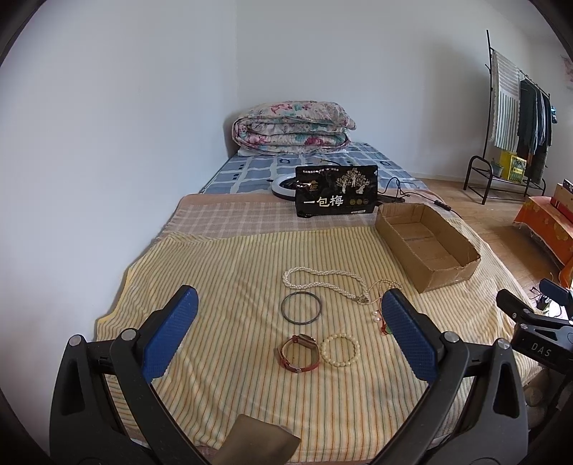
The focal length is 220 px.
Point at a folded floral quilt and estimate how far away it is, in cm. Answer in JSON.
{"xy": [292, 127], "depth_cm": 122.2}
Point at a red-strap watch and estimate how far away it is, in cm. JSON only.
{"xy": [299, 354], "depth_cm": 28.8}
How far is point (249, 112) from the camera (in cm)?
115.0
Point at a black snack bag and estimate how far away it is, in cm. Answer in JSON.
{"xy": [337, 195], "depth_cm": 59.8}
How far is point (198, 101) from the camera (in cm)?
78.7
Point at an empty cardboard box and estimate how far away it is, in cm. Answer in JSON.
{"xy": [426, 243], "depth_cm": 48.0}
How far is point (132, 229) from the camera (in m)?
0.447
